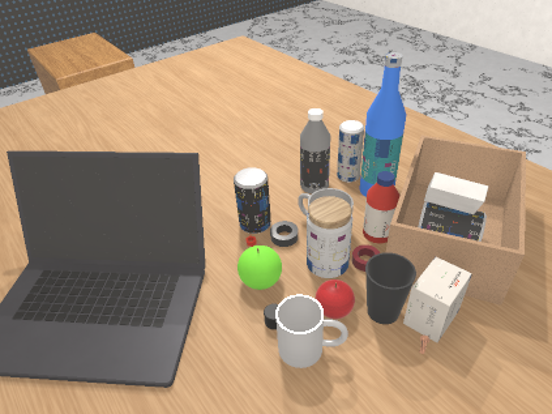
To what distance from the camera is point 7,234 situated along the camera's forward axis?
93.4 cm

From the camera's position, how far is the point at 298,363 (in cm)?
65.5

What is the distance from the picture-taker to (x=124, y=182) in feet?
2.57

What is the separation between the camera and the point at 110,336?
27.90 inches

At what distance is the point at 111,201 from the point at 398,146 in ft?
1.84

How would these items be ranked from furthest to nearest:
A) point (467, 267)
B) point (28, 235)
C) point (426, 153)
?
1. point (426, 153)
2. point (28, 235)
3. point (467, 267)

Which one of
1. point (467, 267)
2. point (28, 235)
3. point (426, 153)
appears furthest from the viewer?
point (426, 153)

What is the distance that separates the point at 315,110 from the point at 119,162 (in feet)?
1.29

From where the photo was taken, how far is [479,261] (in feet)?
2.29

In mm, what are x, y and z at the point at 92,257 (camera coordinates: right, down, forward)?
(-348, 96, 833)

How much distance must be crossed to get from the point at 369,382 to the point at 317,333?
0.11 meters

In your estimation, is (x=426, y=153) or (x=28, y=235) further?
(x=426, y=153)

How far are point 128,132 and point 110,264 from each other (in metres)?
0.53

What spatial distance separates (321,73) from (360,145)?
0.62m

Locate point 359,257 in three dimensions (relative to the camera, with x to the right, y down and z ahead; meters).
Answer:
(0.153, 0.093, 0.807)

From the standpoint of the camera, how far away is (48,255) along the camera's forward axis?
2.761ft

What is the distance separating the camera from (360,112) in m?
1.27

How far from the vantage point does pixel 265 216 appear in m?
0.88

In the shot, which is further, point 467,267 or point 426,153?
point 426,153

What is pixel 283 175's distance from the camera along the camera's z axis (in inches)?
41.40

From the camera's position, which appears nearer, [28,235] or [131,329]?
[131,329]

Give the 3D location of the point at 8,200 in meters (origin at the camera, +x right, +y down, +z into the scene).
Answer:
(-0.622, -0.015, 1.027)

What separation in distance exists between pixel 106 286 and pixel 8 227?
1.083 ft
